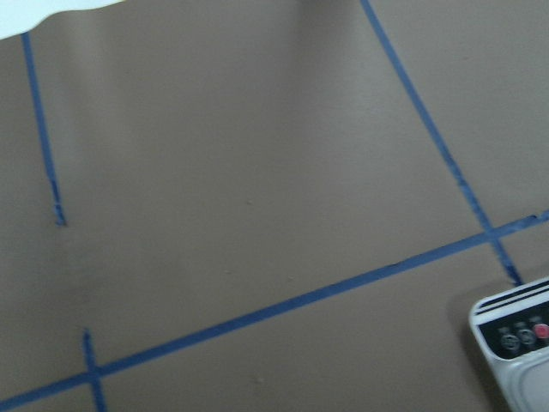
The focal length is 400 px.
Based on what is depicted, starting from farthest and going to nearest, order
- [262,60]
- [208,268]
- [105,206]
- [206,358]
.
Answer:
[262,60] → [105,206] → [208,268] → [206,358]

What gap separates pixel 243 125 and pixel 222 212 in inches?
3.92

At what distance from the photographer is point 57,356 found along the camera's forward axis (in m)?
0.379

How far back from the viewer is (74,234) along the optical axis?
412mm

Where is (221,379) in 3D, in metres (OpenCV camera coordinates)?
(-0.048, 0.156, 0.363)

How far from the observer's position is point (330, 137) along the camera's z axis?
16.68 inches

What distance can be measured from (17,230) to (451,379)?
0.449 meters

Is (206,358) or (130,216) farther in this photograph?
(130,216)

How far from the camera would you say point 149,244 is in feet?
1.325

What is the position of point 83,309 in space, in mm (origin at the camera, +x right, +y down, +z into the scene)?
(-187, 99, 390)

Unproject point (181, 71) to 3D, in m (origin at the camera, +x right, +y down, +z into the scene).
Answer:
(-0.107, -0.157, 0.458)

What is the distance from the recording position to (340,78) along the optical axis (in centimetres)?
44.3

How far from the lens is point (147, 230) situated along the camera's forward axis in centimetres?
40.8

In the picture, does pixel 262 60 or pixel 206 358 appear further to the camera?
pixel 262 60

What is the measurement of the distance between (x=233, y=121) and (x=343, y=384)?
28.6 cm

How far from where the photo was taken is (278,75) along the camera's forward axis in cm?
44.9

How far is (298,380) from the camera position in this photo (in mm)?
359

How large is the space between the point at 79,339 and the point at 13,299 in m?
0.084

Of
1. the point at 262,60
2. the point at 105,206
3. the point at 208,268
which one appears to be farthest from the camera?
the point at 262,60

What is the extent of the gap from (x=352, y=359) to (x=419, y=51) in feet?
1.099

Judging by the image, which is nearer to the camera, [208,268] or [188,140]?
[208,268]

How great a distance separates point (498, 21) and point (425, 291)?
320 mm

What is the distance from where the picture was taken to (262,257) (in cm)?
39.3
